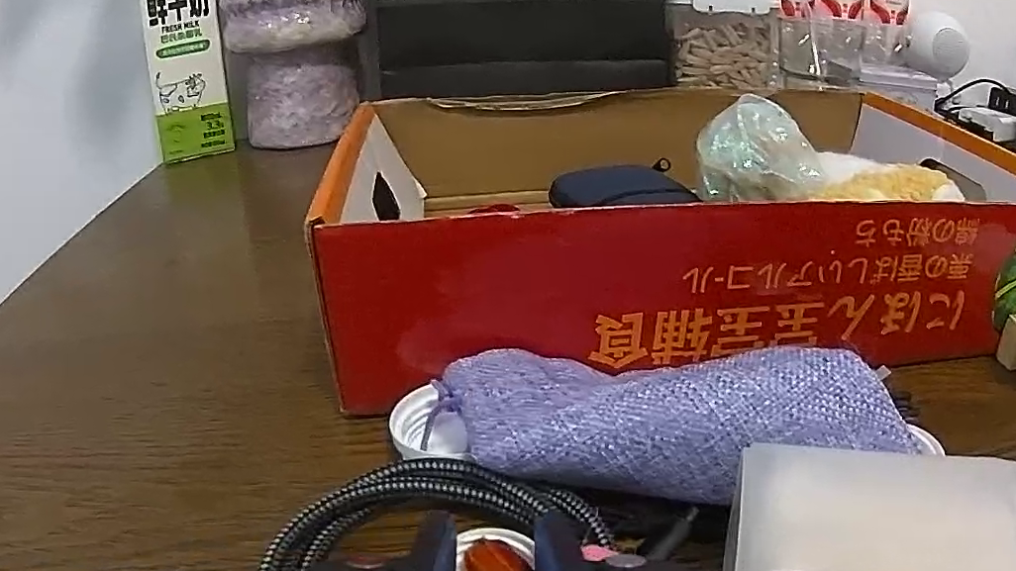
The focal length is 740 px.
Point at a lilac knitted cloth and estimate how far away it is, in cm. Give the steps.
Pixel: (670, 432)
Opposite edges: (677, 367), (679, 500)
Size in pixels = √((679 - 677)² + (500 - 367)²) = 133 px
Actual size ≈ 3.5 cm
Depth = focal length · actual size / size in pixels = 740 · 3.5 / 133 = 19.5 cm
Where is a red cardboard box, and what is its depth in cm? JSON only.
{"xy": [423, 276], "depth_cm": 22.9}
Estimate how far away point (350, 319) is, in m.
0.24
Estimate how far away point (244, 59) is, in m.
0.65
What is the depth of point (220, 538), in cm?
20.7
